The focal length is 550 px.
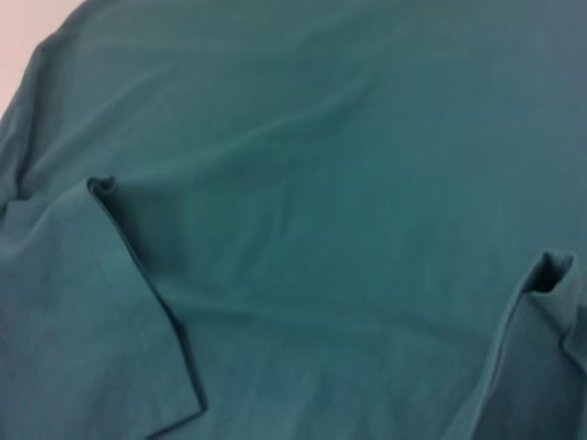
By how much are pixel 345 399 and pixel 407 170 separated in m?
0.13

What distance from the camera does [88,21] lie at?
1.586 ft

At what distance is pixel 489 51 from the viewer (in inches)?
13.94

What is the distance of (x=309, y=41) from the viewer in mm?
401

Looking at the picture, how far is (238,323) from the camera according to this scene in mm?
286

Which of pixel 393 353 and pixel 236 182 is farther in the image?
pixel 236 182

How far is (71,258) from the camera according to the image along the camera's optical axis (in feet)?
1.03

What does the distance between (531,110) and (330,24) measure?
161mm

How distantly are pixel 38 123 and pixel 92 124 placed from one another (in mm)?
46

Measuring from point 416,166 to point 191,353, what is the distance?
0.526 ft

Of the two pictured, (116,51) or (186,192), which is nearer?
(186,192)

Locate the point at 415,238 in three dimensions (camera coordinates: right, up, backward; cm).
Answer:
(6.1, -0.9, -29.1)

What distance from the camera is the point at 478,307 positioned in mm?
262

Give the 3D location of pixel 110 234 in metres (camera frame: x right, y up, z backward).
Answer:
(-0.105, -0.007, -0.312)

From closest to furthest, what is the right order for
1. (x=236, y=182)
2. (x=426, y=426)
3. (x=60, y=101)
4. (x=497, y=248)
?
(x=426, y=426) → (x=497, y=248) → (x=236, y=182) → (x=60, y=101)

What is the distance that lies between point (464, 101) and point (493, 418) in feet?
0.61

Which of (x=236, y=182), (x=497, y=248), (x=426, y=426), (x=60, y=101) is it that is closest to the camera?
(x=426, y=426)

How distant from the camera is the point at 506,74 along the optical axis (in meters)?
0.34

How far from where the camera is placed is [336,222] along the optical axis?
0.31m

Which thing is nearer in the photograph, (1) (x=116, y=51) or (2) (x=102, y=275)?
(2) (x=102, y=275)

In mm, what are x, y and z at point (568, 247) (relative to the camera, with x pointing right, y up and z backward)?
(129, -12, -269)

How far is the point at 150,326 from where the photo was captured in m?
0.29

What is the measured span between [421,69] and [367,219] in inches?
4.71
